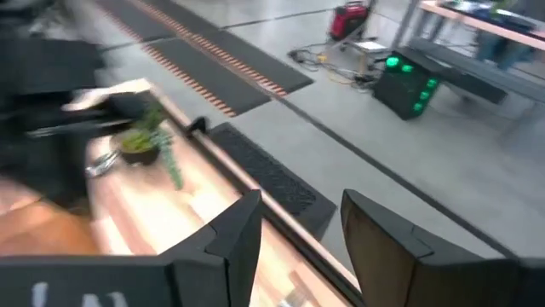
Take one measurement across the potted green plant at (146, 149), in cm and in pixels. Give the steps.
True size: about 10.3 cm
Edge pixels: (121, 155), (171, 144)
Size in pixels = sqrt((171 - 121)^2 + (155 - 144)^2) = 51 px
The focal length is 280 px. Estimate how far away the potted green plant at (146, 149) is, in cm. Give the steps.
Distance = focal length * true size / size in pixels = 280 * 10.3 / 51 = 56.5 cm
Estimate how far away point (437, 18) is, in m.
2.889
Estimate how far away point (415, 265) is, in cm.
5.9
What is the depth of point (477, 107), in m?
2.958
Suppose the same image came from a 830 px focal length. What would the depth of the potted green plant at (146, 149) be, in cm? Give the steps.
Distance = focal length * true size / size in pixels = 830 * 10.3 / 51 = 167.6 cm
